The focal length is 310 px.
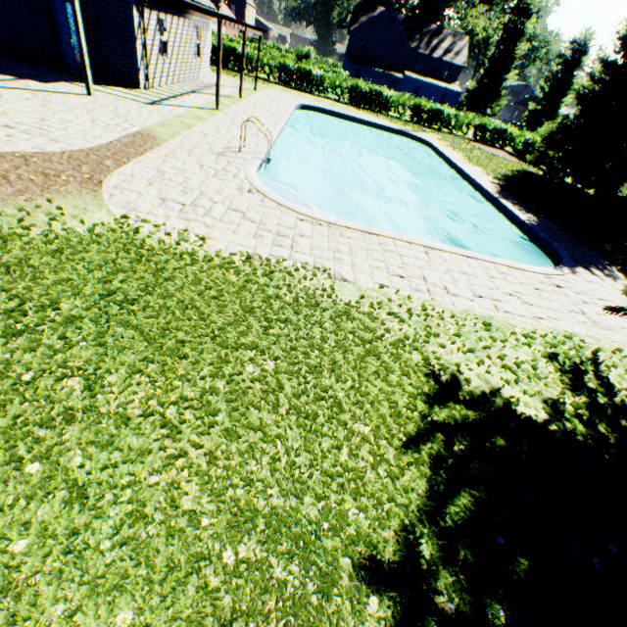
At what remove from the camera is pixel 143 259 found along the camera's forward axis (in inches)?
187

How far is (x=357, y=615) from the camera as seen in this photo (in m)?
2.23

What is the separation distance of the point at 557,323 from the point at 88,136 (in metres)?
11.8

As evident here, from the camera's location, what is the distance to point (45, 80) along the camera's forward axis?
11.0 m

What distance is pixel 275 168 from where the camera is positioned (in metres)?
16.0

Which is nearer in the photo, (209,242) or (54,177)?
(209,242)

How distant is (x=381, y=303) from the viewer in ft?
17.3

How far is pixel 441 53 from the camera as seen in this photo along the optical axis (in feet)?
180

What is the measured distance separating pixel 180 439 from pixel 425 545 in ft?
7.66

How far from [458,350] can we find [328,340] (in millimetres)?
2080

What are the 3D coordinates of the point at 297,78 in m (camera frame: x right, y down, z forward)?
(-1.43, -20.73, 27.70)

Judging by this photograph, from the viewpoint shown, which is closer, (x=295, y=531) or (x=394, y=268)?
(x=295, y=531)

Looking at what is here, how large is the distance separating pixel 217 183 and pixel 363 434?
684cm

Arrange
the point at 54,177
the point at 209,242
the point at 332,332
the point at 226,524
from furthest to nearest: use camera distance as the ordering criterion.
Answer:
the point at 54,177 > the point at 209,242 > the point at 332,332 > the point at 226,524

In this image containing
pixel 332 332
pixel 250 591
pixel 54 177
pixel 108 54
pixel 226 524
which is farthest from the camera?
pixel 108 54

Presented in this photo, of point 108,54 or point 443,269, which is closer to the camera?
point 443,269

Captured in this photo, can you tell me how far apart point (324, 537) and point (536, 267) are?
28.5 feet

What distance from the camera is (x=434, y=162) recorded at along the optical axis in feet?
68.9

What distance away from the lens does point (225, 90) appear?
18.6 metres

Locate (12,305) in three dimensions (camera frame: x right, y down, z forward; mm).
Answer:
(-3352, -93, 3488)

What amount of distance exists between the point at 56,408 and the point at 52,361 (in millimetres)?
620

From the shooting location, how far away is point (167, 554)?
2234 millimetres

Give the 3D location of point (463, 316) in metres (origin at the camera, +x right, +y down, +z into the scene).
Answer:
(2.72, 0.06, 5.67)
